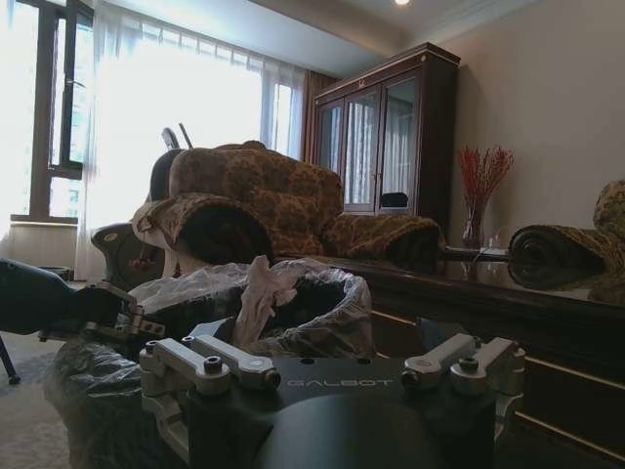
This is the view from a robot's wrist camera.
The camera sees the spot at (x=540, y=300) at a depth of 1.8 ft.
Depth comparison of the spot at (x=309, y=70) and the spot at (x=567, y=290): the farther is the spot at (x=309, y=70).
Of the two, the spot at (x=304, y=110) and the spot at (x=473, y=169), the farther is the spot at (x=304, y=110).
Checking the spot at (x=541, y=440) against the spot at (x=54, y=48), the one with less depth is the spot at (x=541, y=440).
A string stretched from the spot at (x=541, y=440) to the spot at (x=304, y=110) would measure 13.2 ft.
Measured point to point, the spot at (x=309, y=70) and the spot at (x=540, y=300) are 13.6 ft apart.
